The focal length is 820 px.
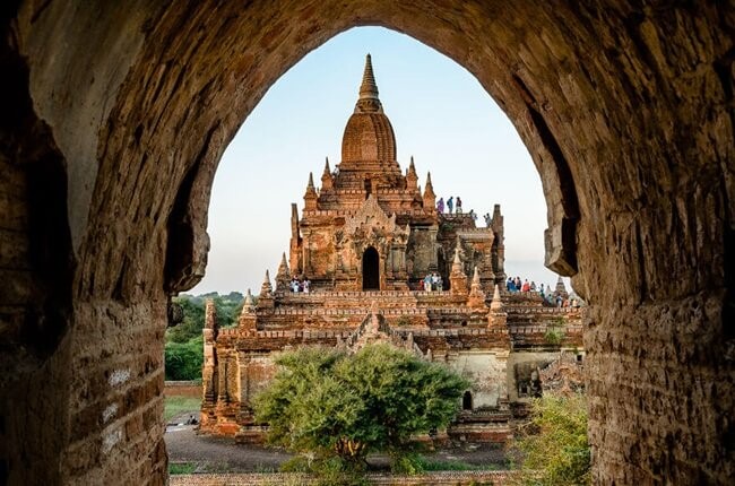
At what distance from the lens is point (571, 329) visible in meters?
29.1

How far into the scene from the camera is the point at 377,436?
70.5 ft

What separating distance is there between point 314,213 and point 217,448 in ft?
46.5

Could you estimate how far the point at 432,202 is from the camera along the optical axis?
127ft

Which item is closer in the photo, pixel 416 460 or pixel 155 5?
pixel 155 5

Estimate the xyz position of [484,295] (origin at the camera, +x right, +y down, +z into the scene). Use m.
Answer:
(4.64, 2.09, 32.41)

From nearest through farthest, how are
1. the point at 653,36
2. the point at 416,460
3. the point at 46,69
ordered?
the point at 46,69 → the point at 653,36 → the point at 416,460

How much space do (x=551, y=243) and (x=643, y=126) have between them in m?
2.29

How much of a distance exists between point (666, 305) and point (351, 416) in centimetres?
1716

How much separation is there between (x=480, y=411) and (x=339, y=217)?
1339cm

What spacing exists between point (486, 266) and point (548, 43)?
3375 centimetres

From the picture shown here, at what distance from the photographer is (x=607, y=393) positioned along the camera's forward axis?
5.80 m

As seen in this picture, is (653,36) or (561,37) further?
(561,37)

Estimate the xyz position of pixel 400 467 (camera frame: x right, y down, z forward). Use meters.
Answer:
(0.91, 6.09, 22.19)

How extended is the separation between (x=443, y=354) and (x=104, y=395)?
75.9 feet

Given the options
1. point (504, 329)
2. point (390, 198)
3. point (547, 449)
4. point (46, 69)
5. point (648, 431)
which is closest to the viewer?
point (46, 69)

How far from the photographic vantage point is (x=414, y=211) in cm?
3822

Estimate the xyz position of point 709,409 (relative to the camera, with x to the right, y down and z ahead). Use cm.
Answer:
(171, 83, 408)

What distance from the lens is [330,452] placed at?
72.0 feet

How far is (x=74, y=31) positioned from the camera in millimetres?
3488

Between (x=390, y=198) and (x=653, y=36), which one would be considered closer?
(x=653, y=36)

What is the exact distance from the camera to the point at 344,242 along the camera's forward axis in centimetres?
3631

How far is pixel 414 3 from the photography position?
21.5ft
